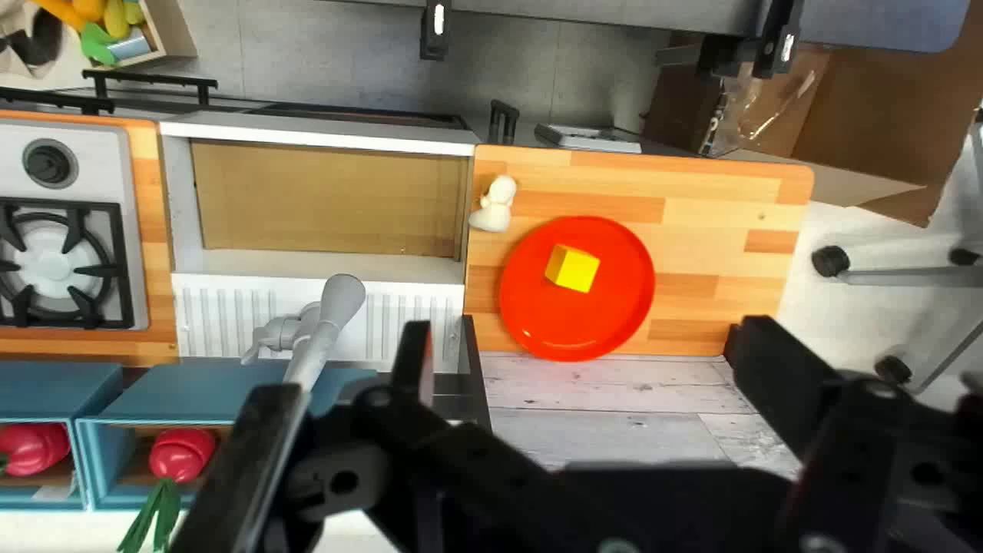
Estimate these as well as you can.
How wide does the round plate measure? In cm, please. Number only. 19.0
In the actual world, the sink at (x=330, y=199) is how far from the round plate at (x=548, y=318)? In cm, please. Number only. 31.2
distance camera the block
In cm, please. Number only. 65.5
